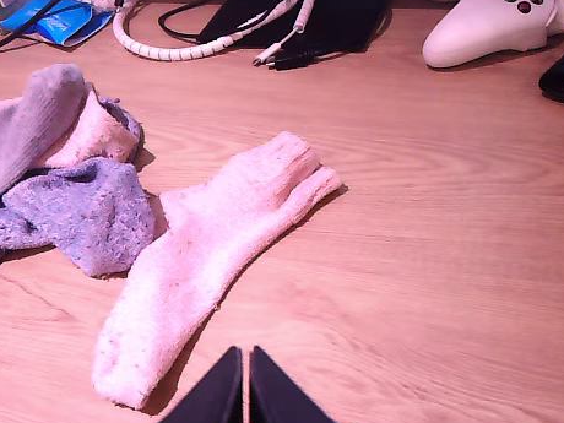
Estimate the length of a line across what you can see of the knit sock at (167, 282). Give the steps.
True size ≈ 20.7 cm
Opposite edges: (95, 364), (297, 137)
Size in pixels = sqrt((297 - 95)^2 + (364 - 137)^2) = 304 px
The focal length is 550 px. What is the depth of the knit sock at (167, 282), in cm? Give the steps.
Depth = focal length * true size / size in pixels = 550 * 20.7 / 304 = 37.5 cm
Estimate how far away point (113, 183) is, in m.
0.393
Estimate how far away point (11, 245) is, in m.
0.407
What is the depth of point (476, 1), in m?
0.466
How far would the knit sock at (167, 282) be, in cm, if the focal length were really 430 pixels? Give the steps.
Depth = focal length * true size / size in pixels = 430 * 20.7 / 304 = 29.3 cm
